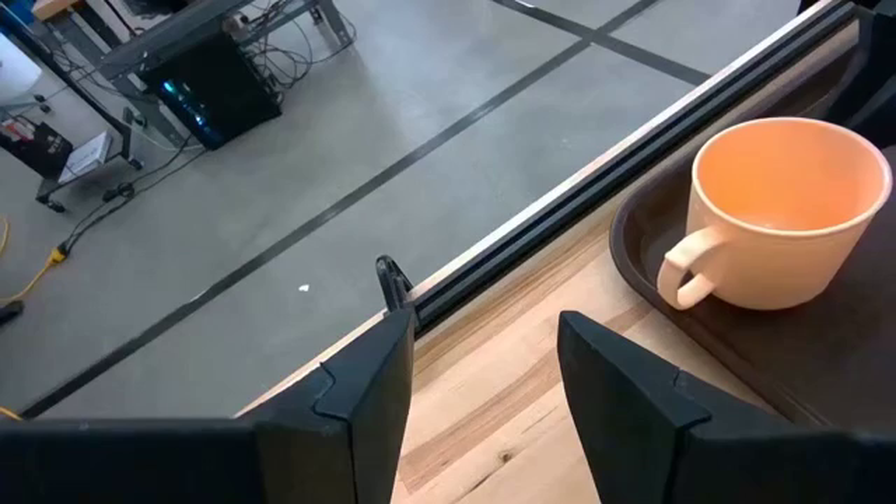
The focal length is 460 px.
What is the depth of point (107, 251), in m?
2.332
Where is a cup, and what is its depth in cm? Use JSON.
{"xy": [777, 210], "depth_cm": 29.9}
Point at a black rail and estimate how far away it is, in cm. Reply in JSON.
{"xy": [562, 210], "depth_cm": 37.6}
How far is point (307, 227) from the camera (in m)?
1.916
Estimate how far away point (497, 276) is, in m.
0.370
